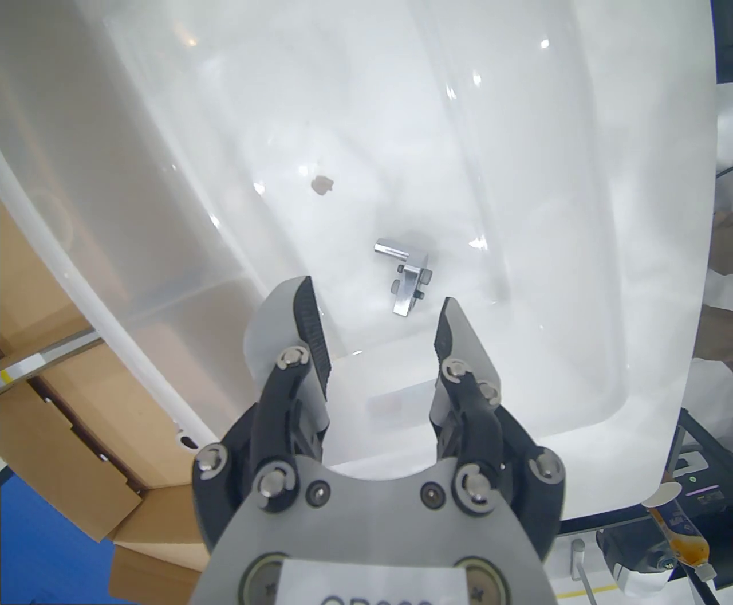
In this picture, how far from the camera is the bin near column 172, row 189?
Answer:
6.2 inches.
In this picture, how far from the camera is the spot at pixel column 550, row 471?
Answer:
2.7 inches.
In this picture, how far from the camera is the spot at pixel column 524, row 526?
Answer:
2.3 inches.
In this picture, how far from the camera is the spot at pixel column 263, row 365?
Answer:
3.8 inches.
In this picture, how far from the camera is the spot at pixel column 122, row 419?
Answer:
10.7 inches.
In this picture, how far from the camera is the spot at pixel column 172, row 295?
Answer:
5.5 inches.
